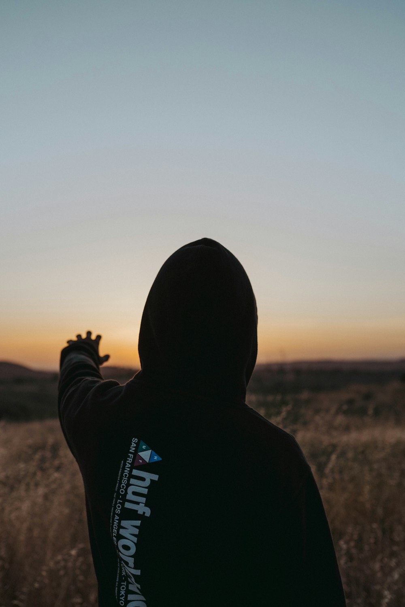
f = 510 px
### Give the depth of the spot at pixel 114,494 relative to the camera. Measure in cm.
105.4 centimeters

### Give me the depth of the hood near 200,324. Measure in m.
1.082 meters

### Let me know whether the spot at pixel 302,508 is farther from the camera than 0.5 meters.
Yes

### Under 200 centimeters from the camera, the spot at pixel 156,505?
Yes

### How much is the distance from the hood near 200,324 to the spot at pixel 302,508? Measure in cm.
42.2 centimeters

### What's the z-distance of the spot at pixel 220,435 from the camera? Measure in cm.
98.1 centimeters

